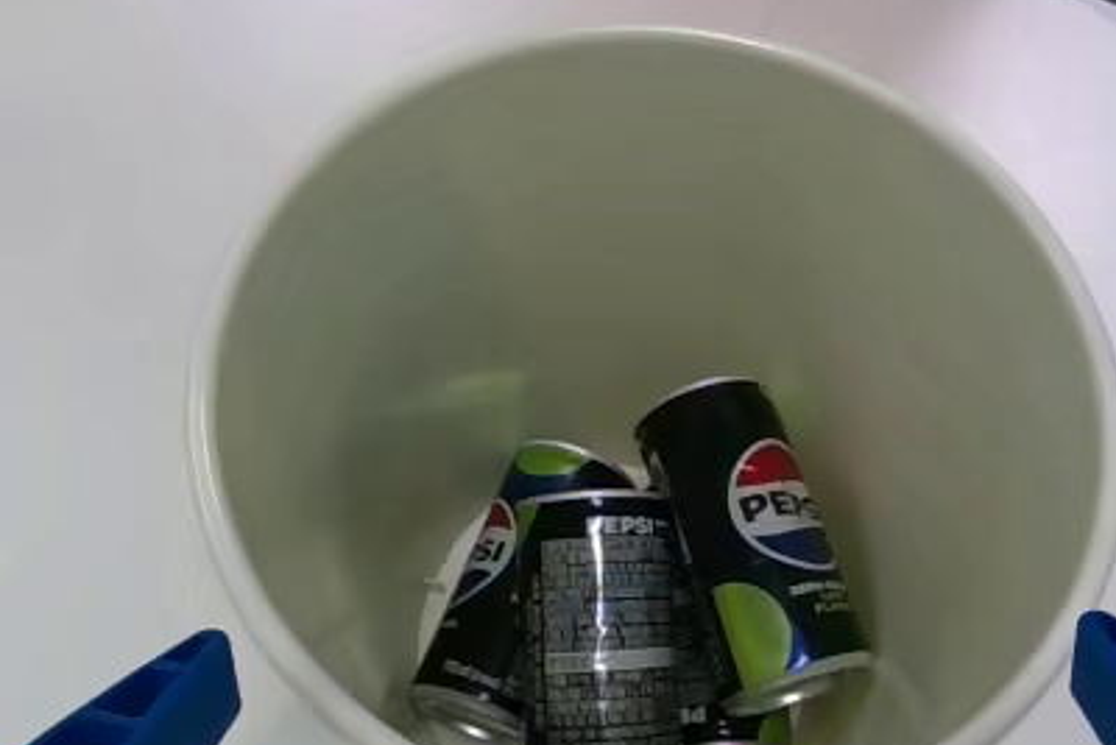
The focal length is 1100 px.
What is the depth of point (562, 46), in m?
0.292
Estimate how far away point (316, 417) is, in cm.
30.1
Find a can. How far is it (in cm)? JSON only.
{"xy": [779, 604], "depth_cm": 33.4}
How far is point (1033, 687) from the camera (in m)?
0.213
